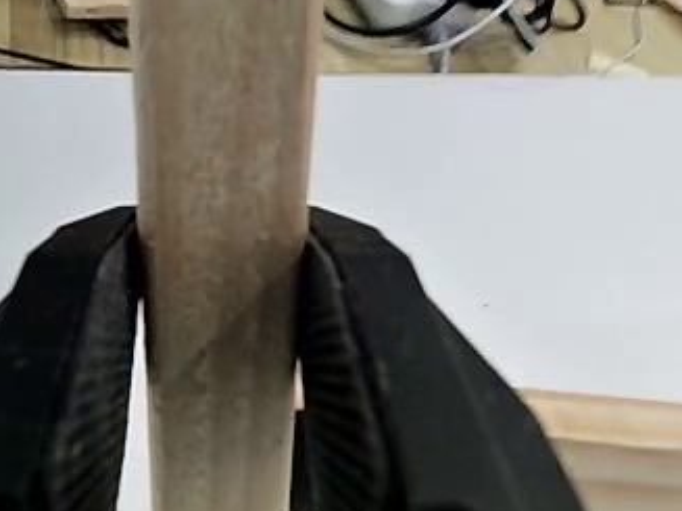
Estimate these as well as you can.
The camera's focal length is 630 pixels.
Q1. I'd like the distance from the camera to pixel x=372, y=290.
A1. 7.4 cm

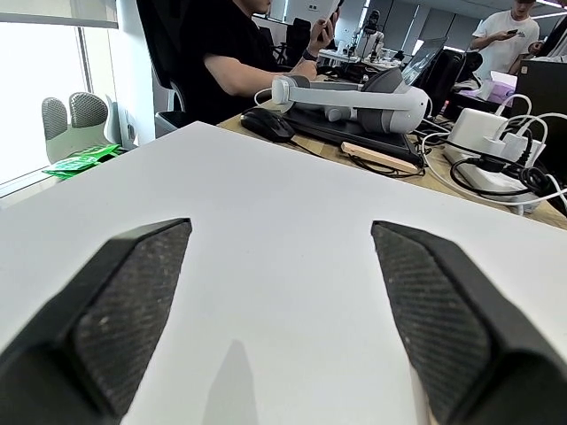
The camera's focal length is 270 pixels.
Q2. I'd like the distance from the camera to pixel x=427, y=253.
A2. 6.5 cm

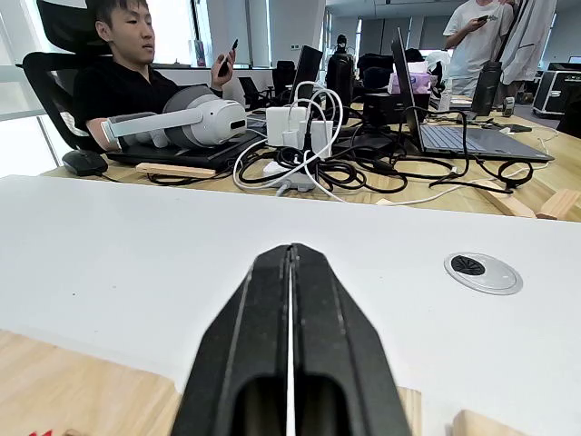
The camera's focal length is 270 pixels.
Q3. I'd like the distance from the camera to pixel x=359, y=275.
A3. 23.8 cm

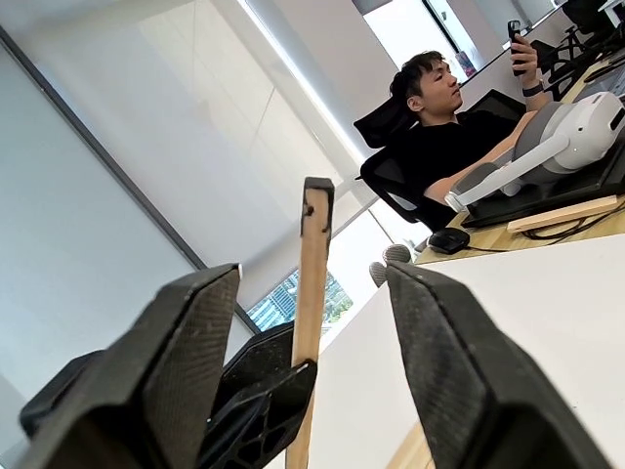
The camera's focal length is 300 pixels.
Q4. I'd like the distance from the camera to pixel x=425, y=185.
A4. 106.4 cm

